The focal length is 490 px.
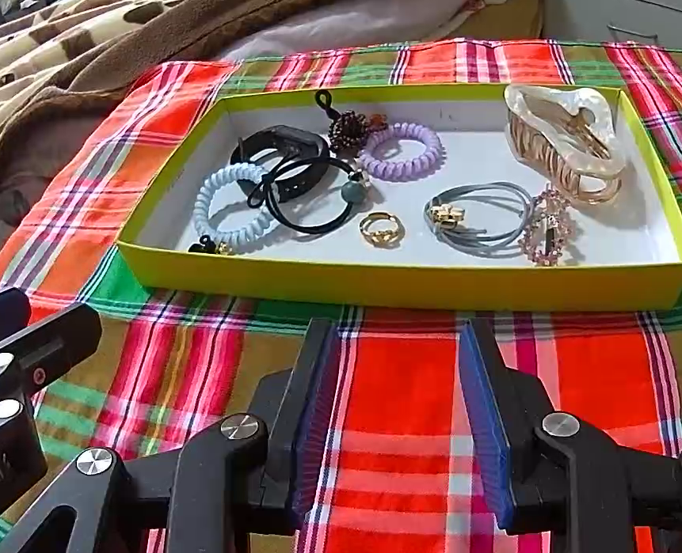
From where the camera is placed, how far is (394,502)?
16.4 centimetres

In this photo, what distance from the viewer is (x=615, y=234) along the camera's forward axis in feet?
0.725

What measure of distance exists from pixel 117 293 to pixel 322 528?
0.173 m

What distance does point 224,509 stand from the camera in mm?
65

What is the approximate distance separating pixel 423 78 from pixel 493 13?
56.9 cm

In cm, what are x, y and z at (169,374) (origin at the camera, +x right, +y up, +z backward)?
(-8.1, -4.8, -21.8)

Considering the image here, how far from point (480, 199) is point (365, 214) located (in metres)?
0.063

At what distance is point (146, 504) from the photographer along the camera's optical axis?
73mm

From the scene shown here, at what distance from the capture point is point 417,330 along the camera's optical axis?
0.693 feet

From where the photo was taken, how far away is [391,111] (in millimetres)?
305

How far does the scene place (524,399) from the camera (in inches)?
3.47

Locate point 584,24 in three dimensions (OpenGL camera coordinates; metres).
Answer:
(0.461, 0.475, -0.758)

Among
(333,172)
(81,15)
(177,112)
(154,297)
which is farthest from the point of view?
(81,15)

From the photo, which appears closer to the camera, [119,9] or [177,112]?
[177,112]

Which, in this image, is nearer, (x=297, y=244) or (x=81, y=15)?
(x=297, y=244)

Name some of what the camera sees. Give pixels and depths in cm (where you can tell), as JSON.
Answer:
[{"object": "gold ring", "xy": [379, 229]}, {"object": "shallow yellow-green tray", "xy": [406, 286], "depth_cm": 20.5}, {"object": "black hair tie", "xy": [310, 207]}, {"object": "light blue coil band", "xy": [231, 207]}, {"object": "purple coil band", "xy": [403, 149]}]

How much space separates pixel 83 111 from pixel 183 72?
0.154m

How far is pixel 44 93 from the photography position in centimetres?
46.8
